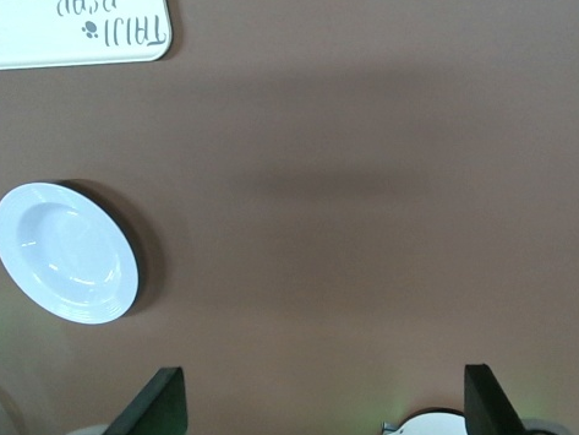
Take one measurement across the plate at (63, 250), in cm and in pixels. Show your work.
True size ≈ 21.9 cm
Opposite edges: (7, 195), (124, 312)
Size in pixels = √((124 - 7)² + (312 - 195)²) = 165 px
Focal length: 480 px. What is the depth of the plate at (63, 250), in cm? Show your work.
Depth = focal length × true size / size in pixels = 480 × 21.9 / 165 = 63.7 cm
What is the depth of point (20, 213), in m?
0.640
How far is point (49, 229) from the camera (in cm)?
66.7
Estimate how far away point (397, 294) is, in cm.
60.1
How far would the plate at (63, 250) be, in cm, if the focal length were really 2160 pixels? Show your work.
Depth = focal length × true size / size in pixels = 2160 × 21.9 / 165 = 286.7 cm
